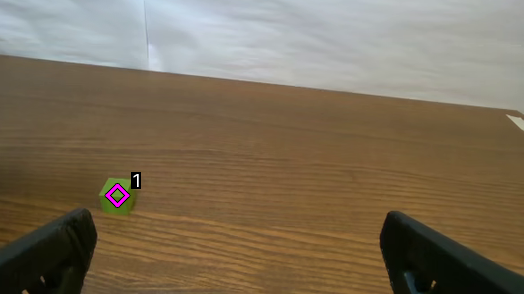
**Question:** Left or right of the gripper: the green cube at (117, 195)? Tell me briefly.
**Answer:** Easy: left.

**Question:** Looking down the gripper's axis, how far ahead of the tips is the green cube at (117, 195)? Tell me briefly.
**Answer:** About 159 mm.

